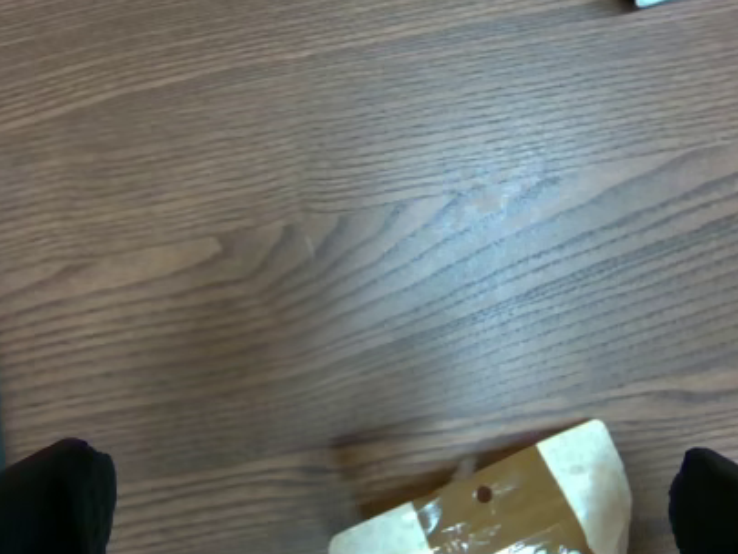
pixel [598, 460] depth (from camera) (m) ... 0.291
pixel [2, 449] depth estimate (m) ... 0.325
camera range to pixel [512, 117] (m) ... 0.320
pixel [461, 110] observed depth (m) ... 0.321
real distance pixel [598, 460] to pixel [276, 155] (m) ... 0.229
